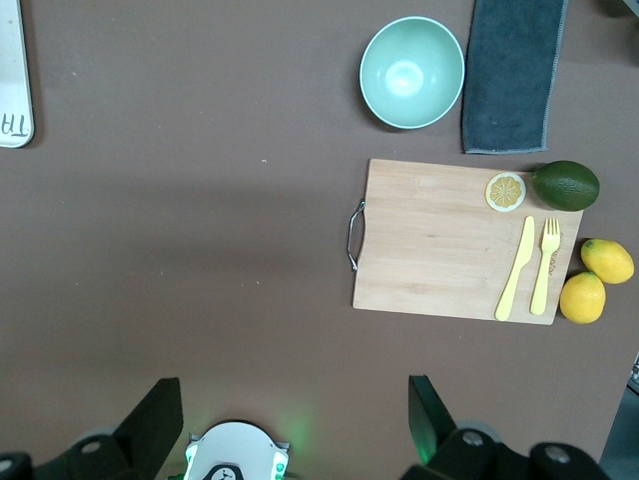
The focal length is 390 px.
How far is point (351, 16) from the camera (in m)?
0.52
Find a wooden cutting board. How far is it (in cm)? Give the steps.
Location: (437, 252)
Edge pixels: (364, 233), (571, 252)
Span in pixels = √((571 − 364)² + (252 − 233)²) = 208 px
Actual span ≈ 32.3 cm
Distance = focal length × actual span ÷ span in pixels = 390 × 32.3 ÷ 208 = 60.6 cm
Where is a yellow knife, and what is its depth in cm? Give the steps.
Location: (524, 252)
Edge pixels: (501, 320), (534, 219)
Span in pixels = √((534 − 501)² + (320 − 219)²) = 106 px
Actual span ≈ 16.8 cm
Distance = focal length × actual span ÷ span in pixels = 390 × 16.8 ÷ 106 = 61.8 cm
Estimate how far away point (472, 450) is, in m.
0.10
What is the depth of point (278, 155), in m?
0.57
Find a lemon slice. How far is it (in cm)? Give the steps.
Location: (506, 187)
Edge pixels: (485, 192), (525, 192)
Span in pixels = 525 − 485 = 40 px
Actual span ≈ 5.9 cm
Distance = focal length × actual span ÷ span in pixels = 390 × 5.9 ÷ 40 = 57.5 cm
